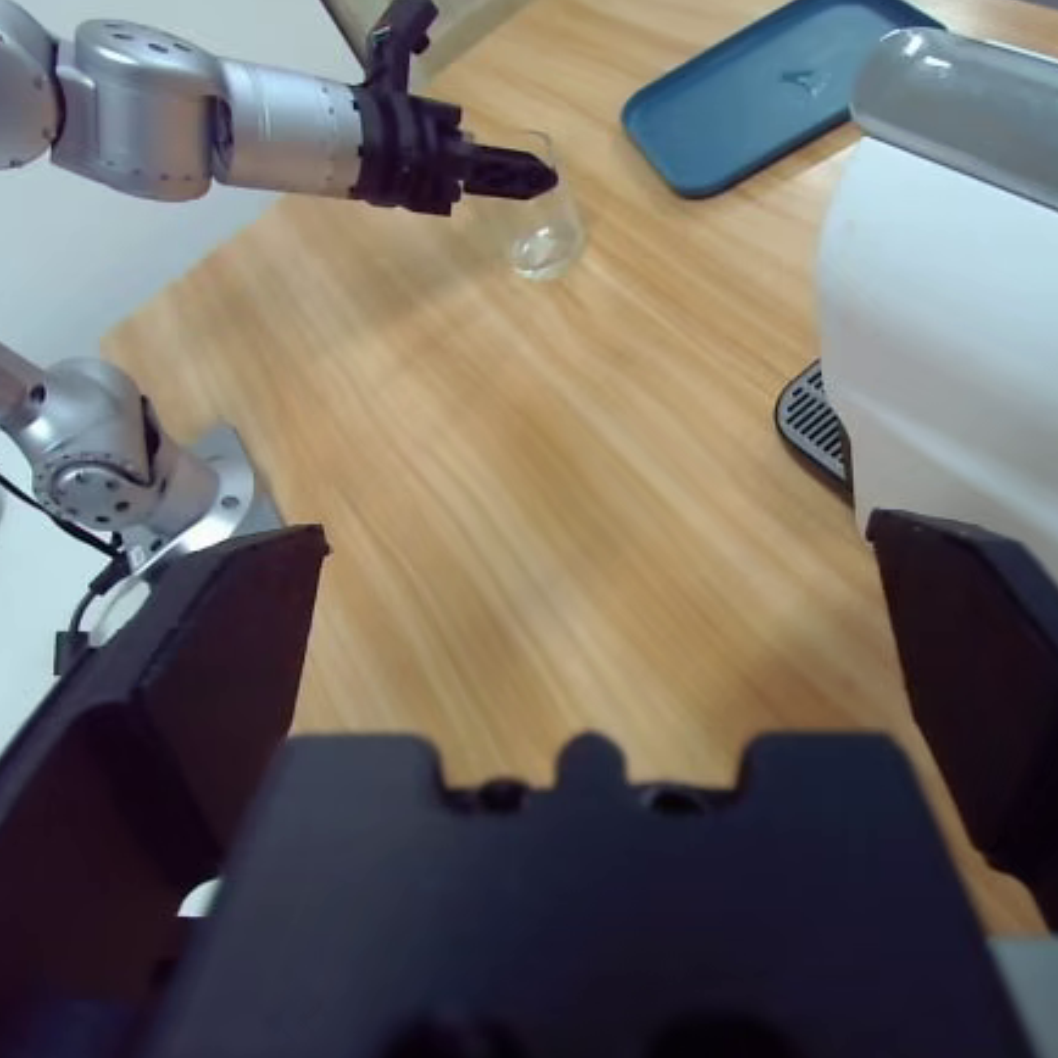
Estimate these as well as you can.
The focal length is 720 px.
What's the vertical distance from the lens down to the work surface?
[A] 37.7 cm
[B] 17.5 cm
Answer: [A] 37.7 cm
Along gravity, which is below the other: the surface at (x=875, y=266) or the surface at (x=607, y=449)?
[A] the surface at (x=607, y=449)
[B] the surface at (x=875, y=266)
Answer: [A] the surface at (x=607, y=449)
